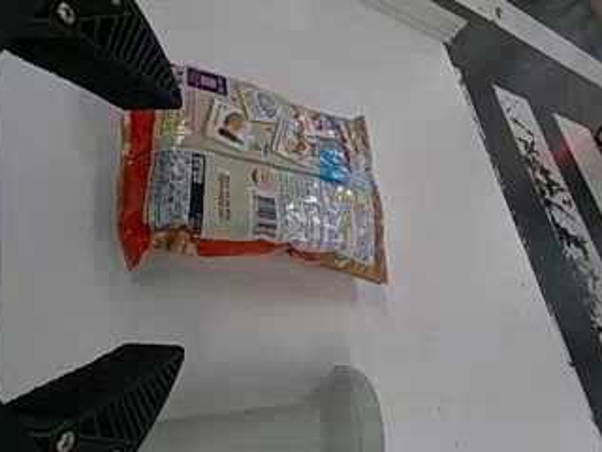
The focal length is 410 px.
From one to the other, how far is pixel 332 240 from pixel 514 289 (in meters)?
0.289

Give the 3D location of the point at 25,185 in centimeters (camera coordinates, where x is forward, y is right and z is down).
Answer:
(26.3, -16.8, -2.5)

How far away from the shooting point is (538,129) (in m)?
2.656

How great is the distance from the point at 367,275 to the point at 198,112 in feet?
0.582

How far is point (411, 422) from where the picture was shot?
0.319 m

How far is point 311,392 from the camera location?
0.292 m

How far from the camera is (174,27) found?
0.390 m

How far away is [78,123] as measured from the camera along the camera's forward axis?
0.299m

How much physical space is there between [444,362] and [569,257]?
7.106 feet

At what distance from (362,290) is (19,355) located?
0.786ft

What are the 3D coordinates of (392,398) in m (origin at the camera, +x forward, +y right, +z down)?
(0.321, 0.073, 0.138)

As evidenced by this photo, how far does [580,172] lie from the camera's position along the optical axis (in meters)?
2.674

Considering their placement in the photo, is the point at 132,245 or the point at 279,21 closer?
the point at 132,245

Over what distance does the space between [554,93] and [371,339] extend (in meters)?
3.622

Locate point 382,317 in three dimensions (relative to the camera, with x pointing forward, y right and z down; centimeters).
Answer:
(35.3, 7.2, 8.0)

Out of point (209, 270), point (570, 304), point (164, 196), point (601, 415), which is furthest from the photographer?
point (570, 304)

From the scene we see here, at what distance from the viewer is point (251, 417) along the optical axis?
0.255 m

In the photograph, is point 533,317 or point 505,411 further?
point 533,317

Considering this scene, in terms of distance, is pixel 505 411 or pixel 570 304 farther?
pixel 570 304

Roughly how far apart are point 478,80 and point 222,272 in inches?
106.13

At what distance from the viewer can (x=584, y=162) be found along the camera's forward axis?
2796 mm

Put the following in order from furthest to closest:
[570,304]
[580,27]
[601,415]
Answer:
1. [580,27]
2. [570,304]
3. [601,415]

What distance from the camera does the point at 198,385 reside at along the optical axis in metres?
0.260
